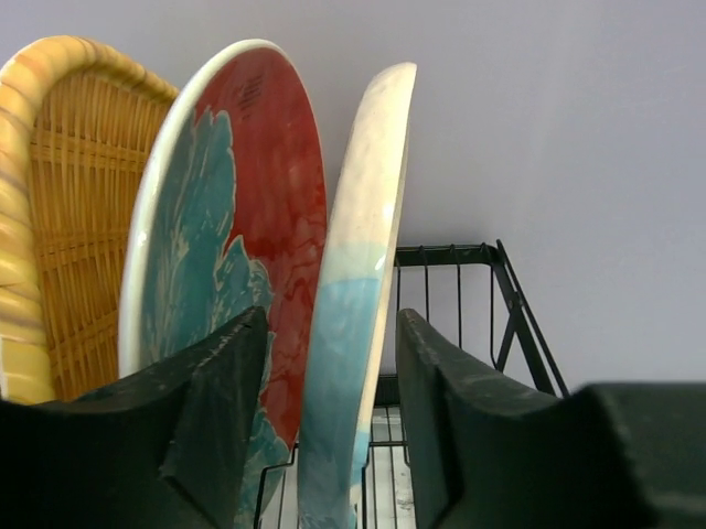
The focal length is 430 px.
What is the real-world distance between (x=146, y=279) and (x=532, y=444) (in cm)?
9.1

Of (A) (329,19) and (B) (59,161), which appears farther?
(A) (329,19)

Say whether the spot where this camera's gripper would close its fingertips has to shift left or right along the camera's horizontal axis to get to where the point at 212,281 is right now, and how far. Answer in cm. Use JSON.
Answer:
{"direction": "left", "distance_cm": 4.9}

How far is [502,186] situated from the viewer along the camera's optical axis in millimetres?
283

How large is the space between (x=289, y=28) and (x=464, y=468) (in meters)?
0.229

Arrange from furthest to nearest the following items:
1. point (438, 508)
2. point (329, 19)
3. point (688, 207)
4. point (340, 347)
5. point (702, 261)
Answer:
point (702, 261), point (688, 207), point (329, 19), point (340, 347), point (438, 508)

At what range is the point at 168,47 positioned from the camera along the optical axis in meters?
0.233

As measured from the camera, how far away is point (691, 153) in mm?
257

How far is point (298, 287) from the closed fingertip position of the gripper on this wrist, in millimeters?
137

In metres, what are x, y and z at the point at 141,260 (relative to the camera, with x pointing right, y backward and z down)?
(-0.048, -0.103, -0.002)

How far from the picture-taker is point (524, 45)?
8.83 inches

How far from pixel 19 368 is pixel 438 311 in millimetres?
307

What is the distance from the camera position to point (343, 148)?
0.892ft

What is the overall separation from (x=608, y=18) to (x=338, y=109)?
14.4cm

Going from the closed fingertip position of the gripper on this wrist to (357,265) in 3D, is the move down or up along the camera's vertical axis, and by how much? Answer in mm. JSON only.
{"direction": "up", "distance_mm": 18}

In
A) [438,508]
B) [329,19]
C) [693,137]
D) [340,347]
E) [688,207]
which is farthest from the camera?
[688,207]

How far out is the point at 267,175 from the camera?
21.8 centimetres

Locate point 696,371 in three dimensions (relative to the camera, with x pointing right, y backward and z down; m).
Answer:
(0.334, -0.406, 0.098)

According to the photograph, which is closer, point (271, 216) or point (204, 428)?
point (204, 428)

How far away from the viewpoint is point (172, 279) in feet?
0.454

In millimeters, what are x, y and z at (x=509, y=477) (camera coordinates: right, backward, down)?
(20, -52, 25)

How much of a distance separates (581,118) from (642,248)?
4.82 inches

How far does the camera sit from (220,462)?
0.320 feet

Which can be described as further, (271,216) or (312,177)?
(312,177)

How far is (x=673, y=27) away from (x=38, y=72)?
0.897ft

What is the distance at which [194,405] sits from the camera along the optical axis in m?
0.082

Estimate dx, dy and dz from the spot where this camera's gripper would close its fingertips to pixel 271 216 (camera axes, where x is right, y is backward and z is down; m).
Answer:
(-0.034, -0.086, -0.045)
